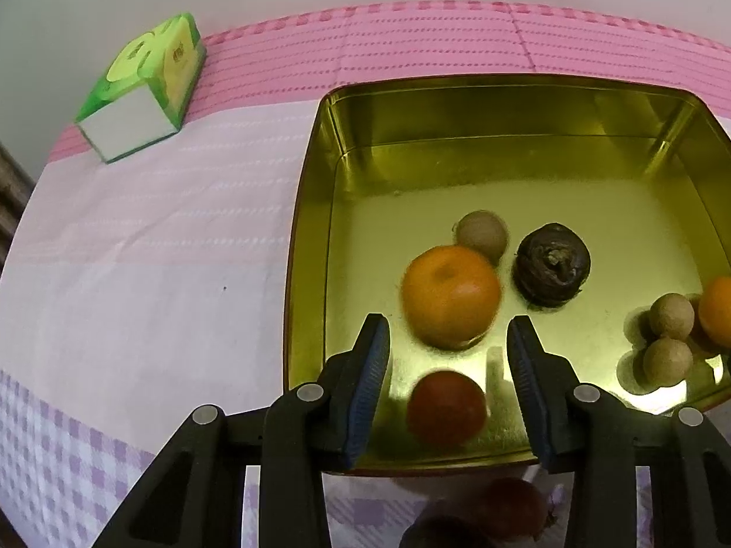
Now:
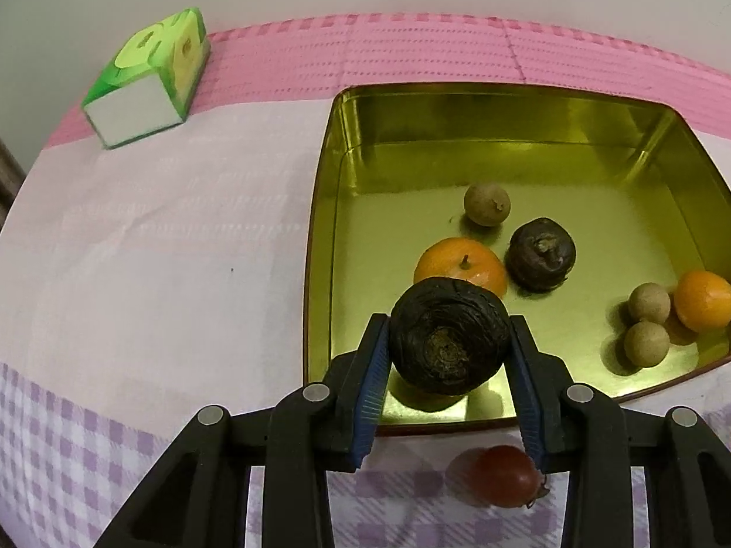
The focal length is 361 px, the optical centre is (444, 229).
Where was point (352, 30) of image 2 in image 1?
[350, 23]
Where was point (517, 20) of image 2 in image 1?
[525, 3]
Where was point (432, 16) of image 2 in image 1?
[434, 4]
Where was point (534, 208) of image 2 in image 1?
[547, 210]
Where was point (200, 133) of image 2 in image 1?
[195, 142]
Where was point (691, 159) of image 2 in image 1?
[717, 150]
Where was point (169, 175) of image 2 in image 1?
[164, 187]
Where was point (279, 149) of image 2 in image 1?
[273, 155]
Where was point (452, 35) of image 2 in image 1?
[456, 23]
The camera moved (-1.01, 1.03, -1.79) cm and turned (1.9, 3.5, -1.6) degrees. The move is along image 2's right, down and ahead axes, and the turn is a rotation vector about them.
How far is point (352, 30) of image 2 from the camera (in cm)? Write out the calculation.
In image 1: (350, 23)
Lens distortion: too large to triangulate
Depth ≈ 31.9 cm
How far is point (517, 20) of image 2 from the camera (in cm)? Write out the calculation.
In image 1: (525, 3)
Lens distortion: too large to triangulate
Depth ≈ 35.7 cm
